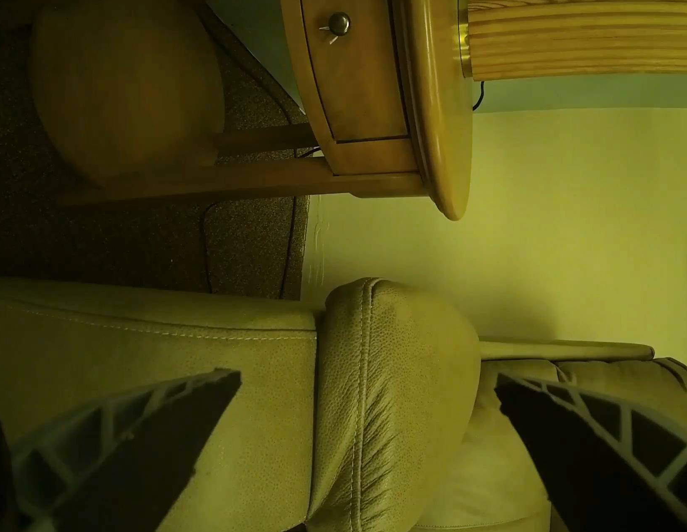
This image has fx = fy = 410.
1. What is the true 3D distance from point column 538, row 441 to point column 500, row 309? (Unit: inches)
The estimated distance from point column 500, row 309 to point column 538, row 441 is 47.5in.
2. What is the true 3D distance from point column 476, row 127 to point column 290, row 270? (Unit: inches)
The estimated distance from point column 290, row 270 to point column 476, row 127 is 31.3in.
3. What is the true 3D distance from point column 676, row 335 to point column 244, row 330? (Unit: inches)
The estimated distance from point column 244, row 330 to point column 676, row 335 is 51.3in.
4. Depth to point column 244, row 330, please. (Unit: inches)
The estimated depth of point column 244, row 330 from the camera is 8.7in.
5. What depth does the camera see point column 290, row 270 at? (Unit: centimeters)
The distance between the lens and point column 290, row 270 is 138.2cm.
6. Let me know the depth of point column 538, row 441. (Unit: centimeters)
Point column 538, row 441 lies at roughly 9.3cm from the camera.
